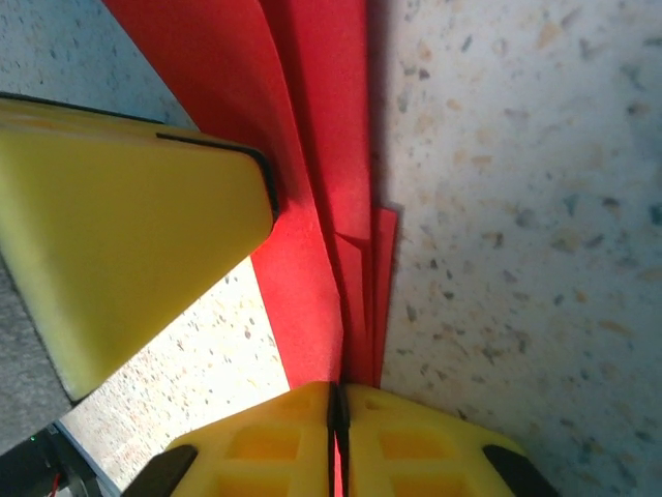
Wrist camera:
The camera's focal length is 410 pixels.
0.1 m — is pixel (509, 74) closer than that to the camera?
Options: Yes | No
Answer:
Yes
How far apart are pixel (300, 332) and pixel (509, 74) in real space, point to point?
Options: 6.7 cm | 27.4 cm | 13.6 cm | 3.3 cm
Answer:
6.7 cm
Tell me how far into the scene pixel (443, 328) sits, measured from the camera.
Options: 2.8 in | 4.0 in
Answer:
2.8 in
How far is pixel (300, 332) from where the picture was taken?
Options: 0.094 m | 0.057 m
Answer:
0.094 m
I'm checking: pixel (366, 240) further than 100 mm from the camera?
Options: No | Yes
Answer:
No
